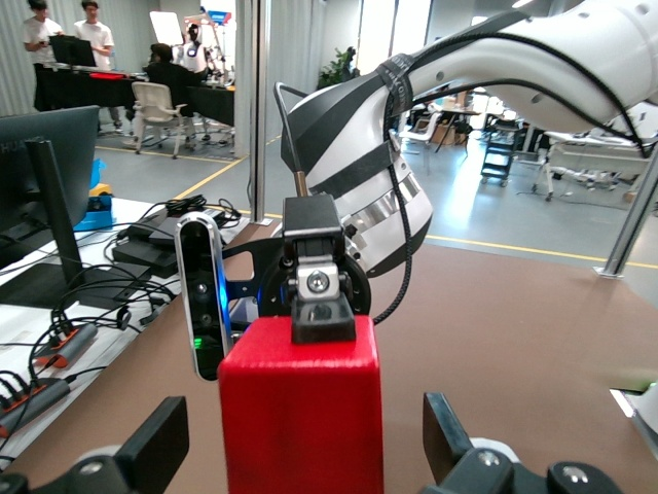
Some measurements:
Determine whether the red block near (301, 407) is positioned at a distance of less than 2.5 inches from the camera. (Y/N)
N

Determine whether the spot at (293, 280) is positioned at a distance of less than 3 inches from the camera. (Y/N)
N

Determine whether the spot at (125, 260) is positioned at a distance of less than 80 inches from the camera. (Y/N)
Y

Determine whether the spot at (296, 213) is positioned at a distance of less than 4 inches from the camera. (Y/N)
N

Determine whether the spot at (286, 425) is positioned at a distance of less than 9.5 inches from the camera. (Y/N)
Y

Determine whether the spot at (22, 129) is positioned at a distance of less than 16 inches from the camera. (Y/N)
N

